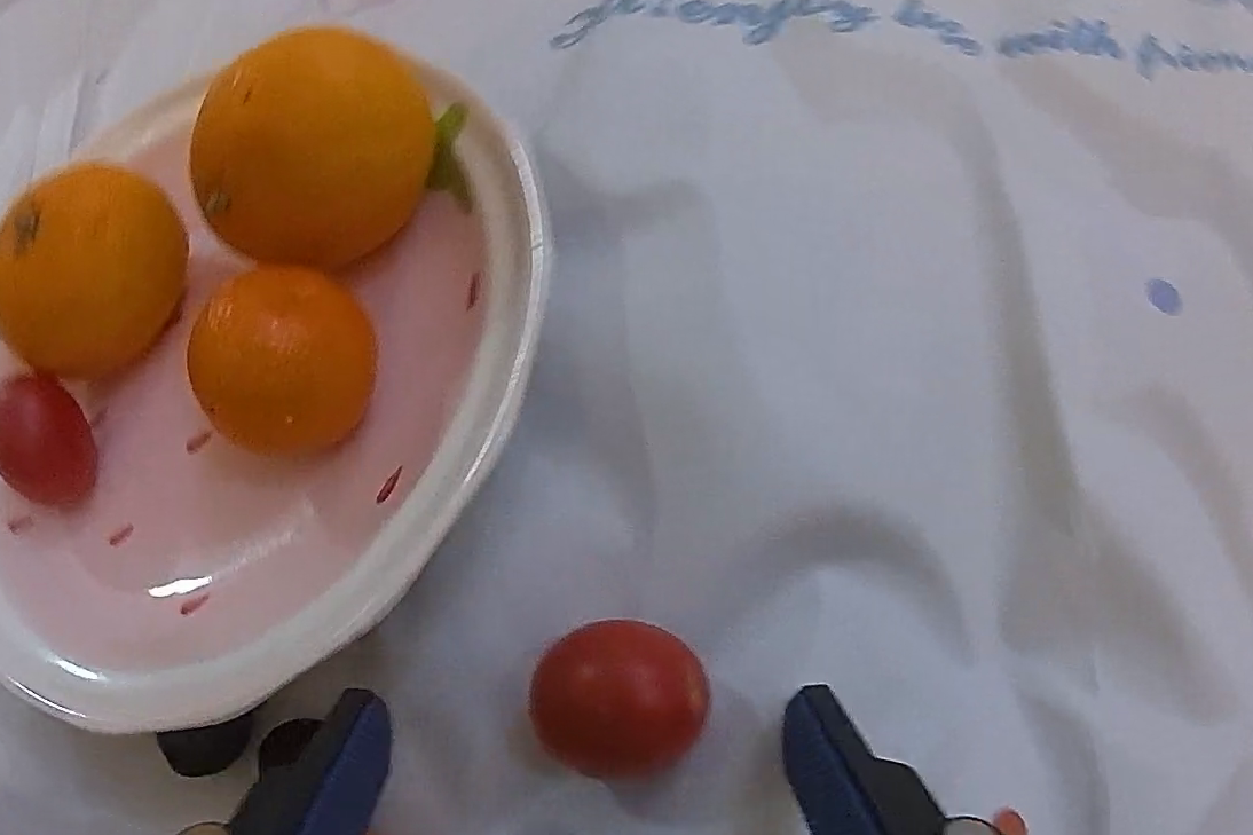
**Planning a pinch grasp on the red fruit at (617,704): how wide is it? Measure in m. A rough figure will do. Digits only.**
0.03

**From the plate at (211,569), how far is the white printed cloth at (1031,353)? Measure in m. A rough figure will do. Digits only.**
0.20

